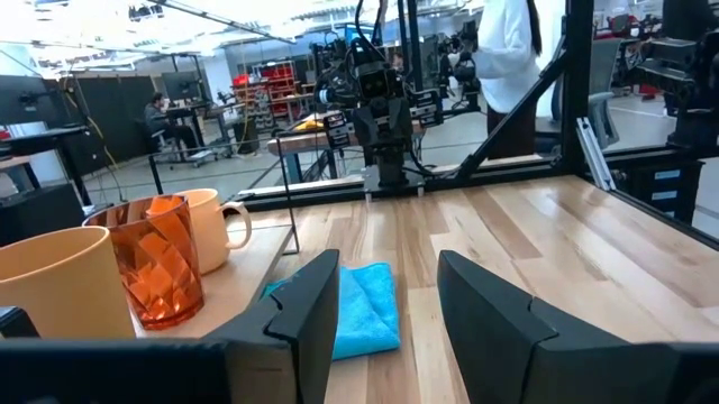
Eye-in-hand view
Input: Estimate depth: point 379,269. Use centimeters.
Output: 45.8 centimeters
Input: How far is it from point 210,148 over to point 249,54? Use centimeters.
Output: 141.8 centimeters
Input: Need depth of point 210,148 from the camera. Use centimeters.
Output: 516.9 centimeters
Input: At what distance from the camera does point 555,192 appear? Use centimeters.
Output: 65.5 centimeters
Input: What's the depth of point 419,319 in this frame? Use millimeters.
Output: 381 millimeters
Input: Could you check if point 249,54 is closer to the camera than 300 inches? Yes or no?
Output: yes
